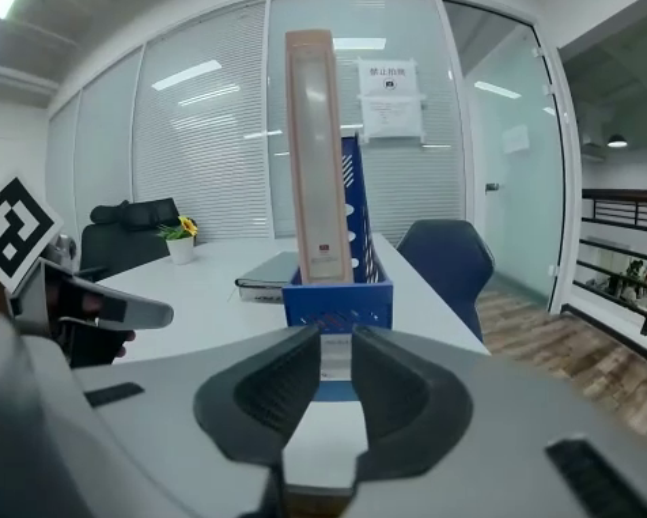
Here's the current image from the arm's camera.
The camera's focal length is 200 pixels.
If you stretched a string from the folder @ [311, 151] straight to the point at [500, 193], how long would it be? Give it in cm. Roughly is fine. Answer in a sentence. The segment joining the folder @ [311, 151] and the point at [500, 193] has a length of 222 cm.
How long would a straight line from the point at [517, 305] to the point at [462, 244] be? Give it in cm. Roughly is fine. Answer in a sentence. Going straight from the point at [517, 305] to the point at [462, 244] covers 151 cm.
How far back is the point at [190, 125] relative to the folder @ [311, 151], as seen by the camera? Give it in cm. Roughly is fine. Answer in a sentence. Behind the folder @ [311, 151], at a greater camera distance, sits the point at [190, 125], by 80 cm.
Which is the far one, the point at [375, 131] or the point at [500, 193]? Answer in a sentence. Of the point at [375, 131] and the point at [500, 193], the one sitting further away is the point at [500, 193].
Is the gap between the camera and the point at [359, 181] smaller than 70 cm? yes
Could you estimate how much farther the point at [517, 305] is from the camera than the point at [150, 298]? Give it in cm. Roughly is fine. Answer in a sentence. The point at [517, 305] is farther from the camera than the point at [150, 298] by 104 cm.
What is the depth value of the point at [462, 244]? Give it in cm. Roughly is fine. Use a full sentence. The camera's distance to the point at [462, 244] comes out to 73 cm.
